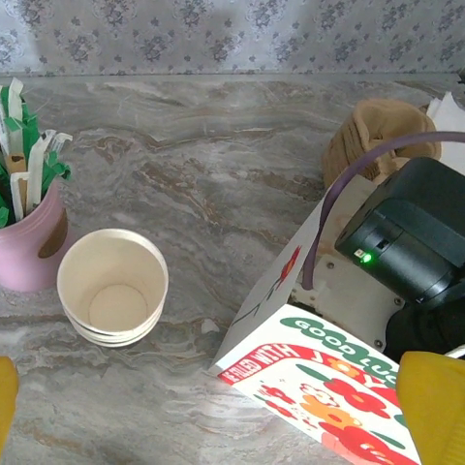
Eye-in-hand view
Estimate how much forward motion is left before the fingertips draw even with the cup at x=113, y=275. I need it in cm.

26.3

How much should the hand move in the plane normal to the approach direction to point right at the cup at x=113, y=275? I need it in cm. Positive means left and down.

(9.2, 13.5)

